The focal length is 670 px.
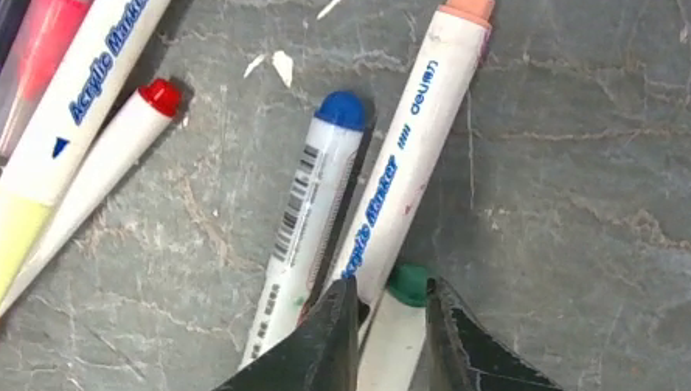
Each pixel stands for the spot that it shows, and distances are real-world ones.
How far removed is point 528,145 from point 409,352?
0.06 metres

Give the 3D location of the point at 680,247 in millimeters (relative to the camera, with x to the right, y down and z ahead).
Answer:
(82, 13, 156)

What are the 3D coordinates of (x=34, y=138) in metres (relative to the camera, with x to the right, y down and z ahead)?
(-0.066, -0.012, 0.149)

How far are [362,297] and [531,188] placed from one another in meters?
0.05

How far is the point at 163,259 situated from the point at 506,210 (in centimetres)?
8.5

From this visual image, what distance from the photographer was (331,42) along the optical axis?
6.14 inches

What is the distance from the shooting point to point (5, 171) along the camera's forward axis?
15.1 centimetres

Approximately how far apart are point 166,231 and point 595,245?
104mm

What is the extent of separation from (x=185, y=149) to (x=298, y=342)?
7.5 centimetres

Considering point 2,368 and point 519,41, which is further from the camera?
point 2,368

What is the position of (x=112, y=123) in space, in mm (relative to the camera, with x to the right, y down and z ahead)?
(-52, -16, 156)

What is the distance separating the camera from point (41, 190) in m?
0.15

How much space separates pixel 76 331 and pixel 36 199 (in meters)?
0.04

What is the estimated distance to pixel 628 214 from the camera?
0.512 feet

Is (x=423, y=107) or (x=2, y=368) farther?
(x=2, y=368)

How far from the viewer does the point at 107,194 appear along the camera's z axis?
16.7 cm

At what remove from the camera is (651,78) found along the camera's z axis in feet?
0.49

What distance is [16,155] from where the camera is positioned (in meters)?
0.15

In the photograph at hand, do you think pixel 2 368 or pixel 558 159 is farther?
pixel 2 368

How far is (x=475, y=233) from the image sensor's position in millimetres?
160

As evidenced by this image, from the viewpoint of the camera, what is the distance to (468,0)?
14.9 cm
